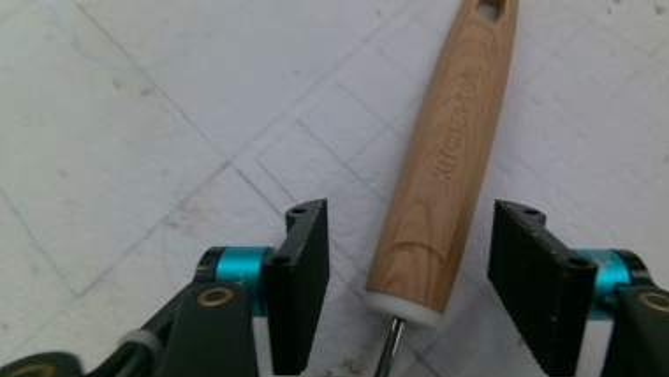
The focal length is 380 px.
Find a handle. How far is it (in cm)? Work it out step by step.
Pixel: (437, 191)
Edges: (409, 144), (485, 167)
Size in pixels = √((485 − 409)² + (167 − 144)²) = 79 px
Real size ≈ 2.2 cm
Depth = focal length × real size ÷ size in pixels = 380 × 2.2 ÷ 79 = 10.6 cm
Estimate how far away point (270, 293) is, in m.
0.071
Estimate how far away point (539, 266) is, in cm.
7.3
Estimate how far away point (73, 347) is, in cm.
11.3
